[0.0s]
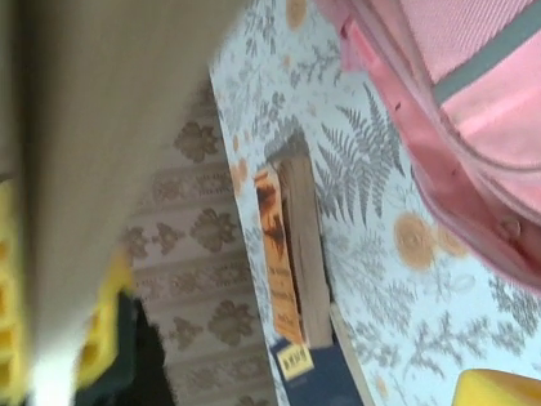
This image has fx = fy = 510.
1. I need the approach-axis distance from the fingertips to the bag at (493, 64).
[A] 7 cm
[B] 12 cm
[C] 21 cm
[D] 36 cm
B
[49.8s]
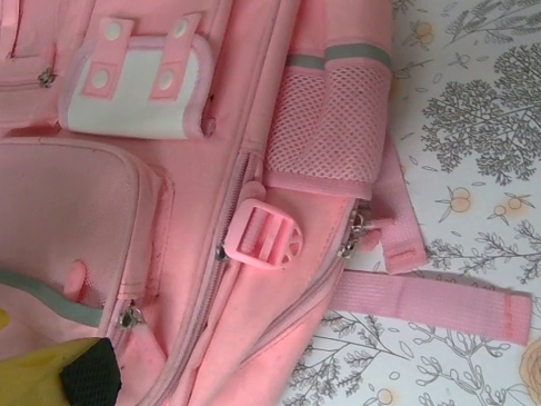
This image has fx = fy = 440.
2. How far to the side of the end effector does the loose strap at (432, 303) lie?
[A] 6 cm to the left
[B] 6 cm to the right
B
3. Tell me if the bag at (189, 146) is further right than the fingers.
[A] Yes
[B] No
B
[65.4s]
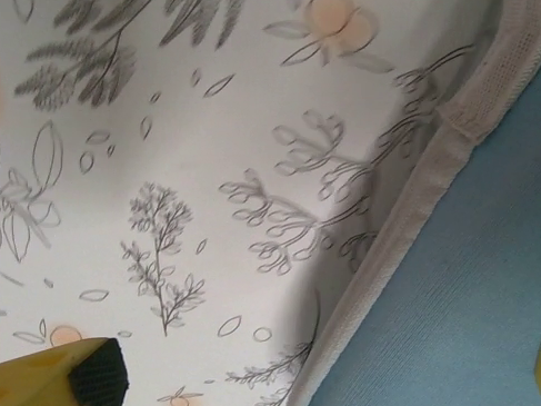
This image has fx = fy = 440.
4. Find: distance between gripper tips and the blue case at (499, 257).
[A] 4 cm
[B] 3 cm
A
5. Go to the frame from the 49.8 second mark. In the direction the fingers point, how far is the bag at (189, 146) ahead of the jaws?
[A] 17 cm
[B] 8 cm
A
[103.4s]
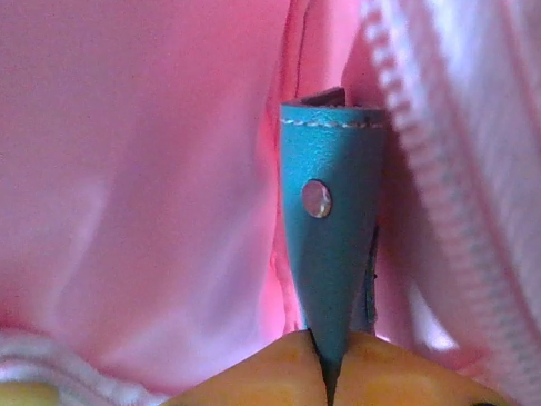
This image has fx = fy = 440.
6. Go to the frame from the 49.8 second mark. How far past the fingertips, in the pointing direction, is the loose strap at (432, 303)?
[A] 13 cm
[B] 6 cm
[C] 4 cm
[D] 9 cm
A
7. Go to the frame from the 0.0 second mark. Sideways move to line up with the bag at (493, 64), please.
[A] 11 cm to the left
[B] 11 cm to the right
B
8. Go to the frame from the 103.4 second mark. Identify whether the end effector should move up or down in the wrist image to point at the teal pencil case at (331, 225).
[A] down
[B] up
B
